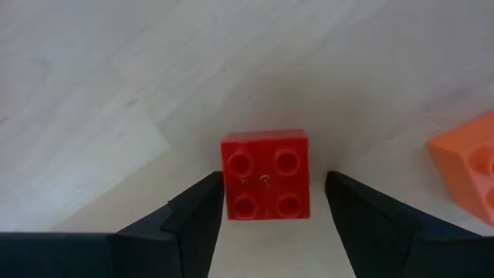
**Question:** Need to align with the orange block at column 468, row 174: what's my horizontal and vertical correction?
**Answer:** I'd say 6.8 centimeters to the right and 1.5 centimeters up.

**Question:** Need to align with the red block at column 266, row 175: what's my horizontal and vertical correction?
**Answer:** I'd say 0.4 centimeters to the left and 1.3 centimeters up.

